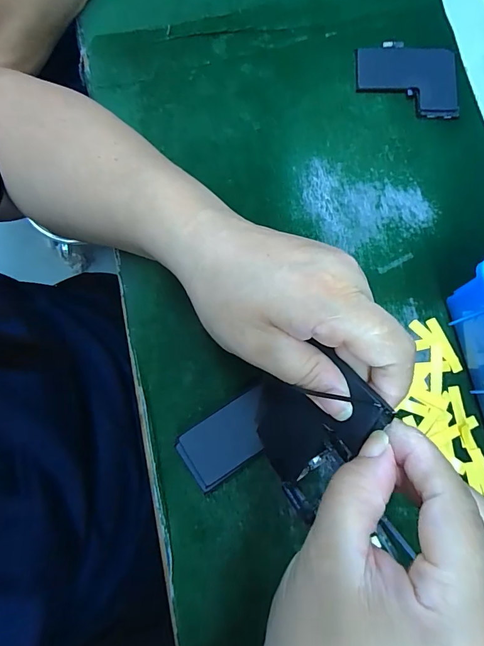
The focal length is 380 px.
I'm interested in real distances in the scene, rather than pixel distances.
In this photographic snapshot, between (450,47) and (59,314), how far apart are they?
15.07 inches

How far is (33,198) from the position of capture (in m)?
0.246

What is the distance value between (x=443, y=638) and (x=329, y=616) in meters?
0.032

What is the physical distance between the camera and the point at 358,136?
0.981 ft

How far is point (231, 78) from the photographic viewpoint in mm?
311

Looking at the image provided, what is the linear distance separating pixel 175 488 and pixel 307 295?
6.82 inches

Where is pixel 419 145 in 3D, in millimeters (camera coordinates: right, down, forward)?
(137, -137, 296)

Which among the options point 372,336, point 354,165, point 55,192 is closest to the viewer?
point 372,336

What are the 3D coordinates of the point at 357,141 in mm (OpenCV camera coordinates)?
(90, -141, 299)

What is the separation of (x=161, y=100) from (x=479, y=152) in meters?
0.252

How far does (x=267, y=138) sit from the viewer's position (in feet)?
0.986

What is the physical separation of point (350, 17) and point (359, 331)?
30.9 cm

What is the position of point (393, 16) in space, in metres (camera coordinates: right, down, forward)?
(0.125, -0.252, 0.315)

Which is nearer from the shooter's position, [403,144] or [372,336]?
[372,336]

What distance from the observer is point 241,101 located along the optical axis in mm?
307

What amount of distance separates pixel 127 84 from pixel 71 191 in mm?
149

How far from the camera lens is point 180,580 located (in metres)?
0.244

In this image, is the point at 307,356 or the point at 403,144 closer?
the point at 307,356

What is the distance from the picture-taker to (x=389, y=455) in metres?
0.148

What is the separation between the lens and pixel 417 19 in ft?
1.023

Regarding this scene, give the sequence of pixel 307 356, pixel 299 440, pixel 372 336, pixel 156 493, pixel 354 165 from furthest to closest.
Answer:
pixel 354 165 > pixel 156 493 > pixel 299 440 > pixel 307 356 > pixel 372 336

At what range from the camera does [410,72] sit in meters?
0.300

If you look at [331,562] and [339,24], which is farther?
[339,24]
